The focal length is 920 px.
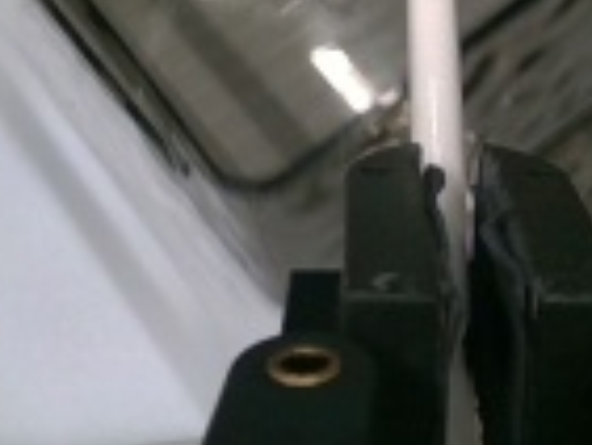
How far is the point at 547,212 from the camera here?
3.27 inches

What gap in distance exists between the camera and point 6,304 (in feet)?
0.83

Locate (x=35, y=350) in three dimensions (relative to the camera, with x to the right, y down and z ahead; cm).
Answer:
(-6.7, 3.3, 24.5)

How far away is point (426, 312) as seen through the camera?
7.2 centimetres

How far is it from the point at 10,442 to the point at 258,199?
108mm

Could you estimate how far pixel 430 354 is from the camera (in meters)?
0.07

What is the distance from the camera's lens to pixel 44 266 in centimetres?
25.5

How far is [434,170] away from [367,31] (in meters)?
0.19

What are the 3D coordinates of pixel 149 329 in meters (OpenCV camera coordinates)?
(-0.037, 0.027, 0.243)

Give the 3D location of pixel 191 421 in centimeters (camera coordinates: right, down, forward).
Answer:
(-2.5, 4.9, 23.1)

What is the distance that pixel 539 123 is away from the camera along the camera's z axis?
0.788 ft

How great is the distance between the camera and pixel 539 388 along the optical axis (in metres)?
0.07

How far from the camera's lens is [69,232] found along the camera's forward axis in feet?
0.85

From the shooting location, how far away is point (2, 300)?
9.96 inches

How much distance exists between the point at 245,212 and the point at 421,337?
0.11 metres

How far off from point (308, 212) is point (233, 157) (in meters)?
0.08
